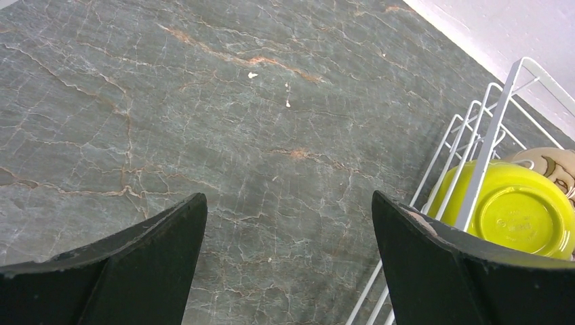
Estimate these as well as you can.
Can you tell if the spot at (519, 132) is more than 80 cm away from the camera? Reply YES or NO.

NO

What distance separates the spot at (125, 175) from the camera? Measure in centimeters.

22.2 cm

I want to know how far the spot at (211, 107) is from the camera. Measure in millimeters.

271 mm

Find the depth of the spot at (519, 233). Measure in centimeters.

22.3 cm

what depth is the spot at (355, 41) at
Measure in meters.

0.391 m

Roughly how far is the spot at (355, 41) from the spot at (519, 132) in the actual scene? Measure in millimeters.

317 mm

